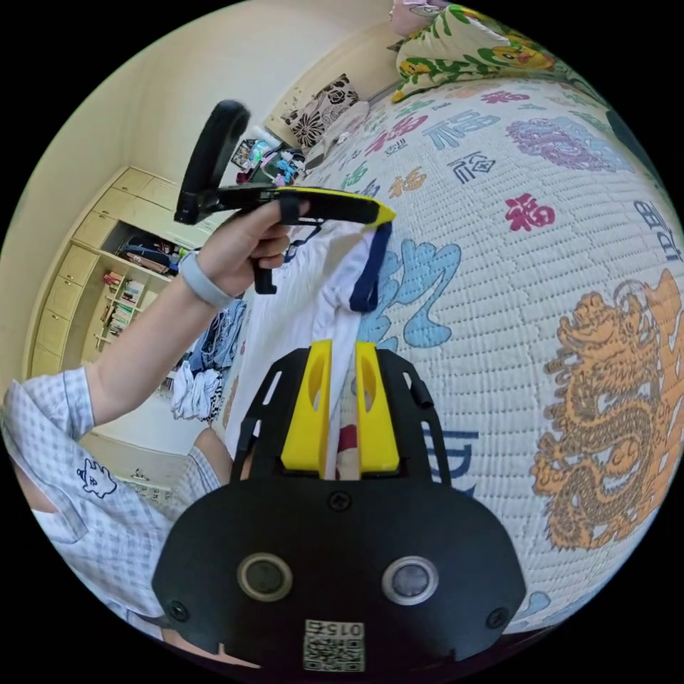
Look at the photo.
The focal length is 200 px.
### Which object, the surface at column 435, row 231 or the surface at column 268, row 241, has more distance to the camera? Reply in plain English.
Of the surface at column 435, row 231 and the surface at column 268, row 241, the one with the larger depth is the surface at column 268, row 241.

### What's the distance from my viewpoint to the surface at column 403, row 286? Reply in plain English.
The scene depth at the surface at column 403, row 286 is 166mm.

### depth of the surface at column 249, row 305
Reply in plain English.
The camera sees the surface at column 249, row 305 at a depth of 629mm.

### Estimate the distance from the camera to the surface at column 438, row 313. Reply in plain English.
The surface at column 438, row 313 appears at a camera distance of 136mm.

